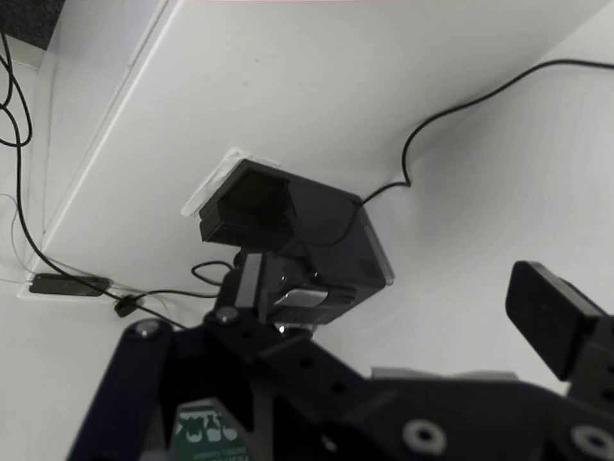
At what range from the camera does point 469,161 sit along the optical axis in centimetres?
84.1

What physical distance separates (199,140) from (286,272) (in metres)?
0.257

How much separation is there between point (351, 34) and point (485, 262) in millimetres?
448

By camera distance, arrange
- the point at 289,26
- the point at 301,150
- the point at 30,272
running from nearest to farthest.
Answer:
the point at 289,26
the point at 301,150
the point at 30,272

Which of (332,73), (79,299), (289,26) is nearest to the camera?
(289,26)

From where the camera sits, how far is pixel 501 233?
2.544 ft

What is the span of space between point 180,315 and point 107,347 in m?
0.203

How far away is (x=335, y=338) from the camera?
3.304 ft

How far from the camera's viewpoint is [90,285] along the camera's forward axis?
911 mm

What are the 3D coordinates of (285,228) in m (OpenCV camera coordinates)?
(-0.039, -0.003, 0.795)

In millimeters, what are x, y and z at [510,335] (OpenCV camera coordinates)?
(332, 173, 736)

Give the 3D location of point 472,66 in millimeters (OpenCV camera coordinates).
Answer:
(273, -273, 741)

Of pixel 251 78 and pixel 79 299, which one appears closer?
pixel 251 78

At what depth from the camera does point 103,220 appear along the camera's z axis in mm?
802

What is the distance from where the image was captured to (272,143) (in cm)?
76.1

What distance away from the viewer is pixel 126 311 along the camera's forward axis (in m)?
1.052

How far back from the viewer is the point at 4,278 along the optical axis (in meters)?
0.925

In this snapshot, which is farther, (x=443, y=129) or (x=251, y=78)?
(x=443, y=129)

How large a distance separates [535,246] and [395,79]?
354 millimetres

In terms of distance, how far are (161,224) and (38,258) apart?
252mm

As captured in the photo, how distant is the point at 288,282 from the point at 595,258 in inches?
18.05

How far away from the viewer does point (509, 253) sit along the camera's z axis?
29.96 inches

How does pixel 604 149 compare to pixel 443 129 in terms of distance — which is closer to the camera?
pixel 604 149
